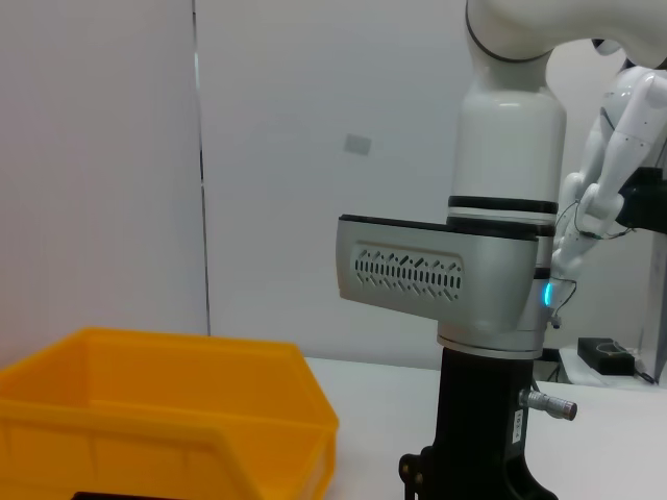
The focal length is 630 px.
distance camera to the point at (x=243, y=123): 747 mm.
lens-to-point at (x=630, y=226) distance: 1824 mm.
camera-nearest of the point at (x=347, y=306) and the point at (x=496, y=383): The point at (x=496, y=383).
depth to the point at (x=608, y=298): 2298 mm.
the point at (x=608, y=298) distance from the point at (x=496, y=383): 2186 mm.
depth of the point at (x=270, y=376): 479 mm.
